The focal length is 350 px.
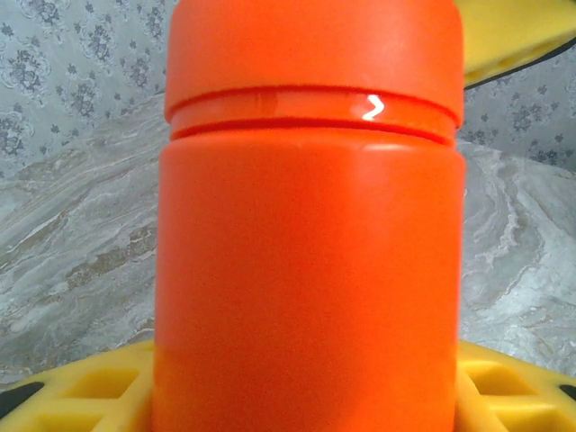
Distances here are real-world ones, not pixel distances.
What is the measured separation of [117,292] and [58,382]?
0.307 m

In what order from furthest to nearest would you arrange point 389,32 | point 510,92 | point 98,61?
point 510,92 > point 98,61 > point 389,32

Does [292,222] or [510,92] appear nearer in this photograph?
[292,222]

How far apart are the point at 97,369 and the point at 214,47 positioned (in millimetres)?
60

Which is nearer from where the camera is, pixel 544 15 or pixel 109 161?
pixel 544 15

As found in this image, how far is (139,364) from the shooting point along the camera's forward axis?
0.220ft

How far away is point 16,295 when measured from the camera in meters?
0.328

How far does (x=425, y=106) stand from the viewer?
0.157ft

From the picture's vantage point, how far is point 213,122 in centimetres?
4.8

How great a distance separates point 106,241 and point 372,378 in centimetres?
39.5

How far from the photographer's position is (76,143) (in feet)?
1.642

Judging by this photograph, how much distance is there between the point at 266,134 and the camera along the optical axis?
0.146 ft

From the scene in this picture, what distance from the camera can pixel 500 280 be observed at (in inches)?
14.73

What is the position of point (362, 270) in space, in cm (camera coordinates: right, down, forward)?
(0.9, 0.7, 4.4)

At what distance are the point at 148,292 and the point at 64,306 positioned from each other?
7.5 centimetres

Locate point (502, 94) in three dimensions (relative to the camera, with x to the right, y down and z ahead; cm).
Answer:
(33.9, -19.8, 56.4)

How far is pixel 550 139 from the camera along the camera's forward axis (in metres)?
0.571

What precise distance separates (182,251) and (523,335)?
1.249 ft

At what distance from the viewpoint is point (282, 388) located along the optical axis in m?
0.045

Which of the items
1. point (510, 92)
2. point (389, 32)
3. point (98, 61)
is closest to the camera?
point (389, 32)

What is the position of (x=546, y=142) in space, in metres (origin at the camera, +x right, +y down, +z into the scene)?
(0.421, -0.122, 0.578)

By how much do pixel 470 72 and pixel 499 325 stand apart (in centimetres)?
30.7

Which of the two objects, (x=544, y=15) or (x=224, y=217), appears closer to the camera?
(x=224, y=217)
